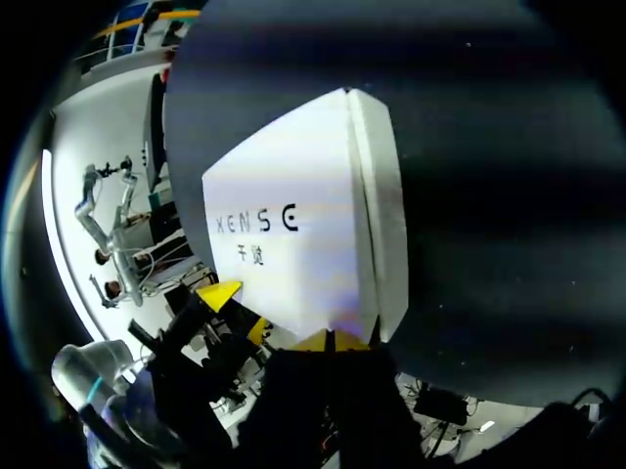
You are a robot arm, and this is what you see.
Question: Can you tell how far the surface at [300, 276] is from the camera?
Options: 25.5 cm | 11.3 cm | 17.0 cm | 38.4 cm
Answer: 11.3 cm

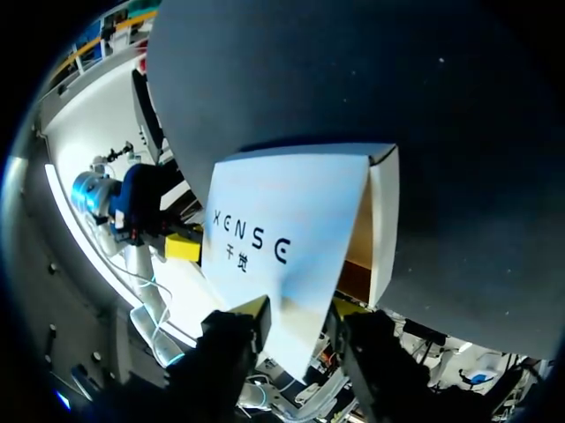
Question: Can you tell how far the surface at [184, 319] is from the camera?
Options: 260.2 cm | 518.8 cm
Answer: 260.2 cm

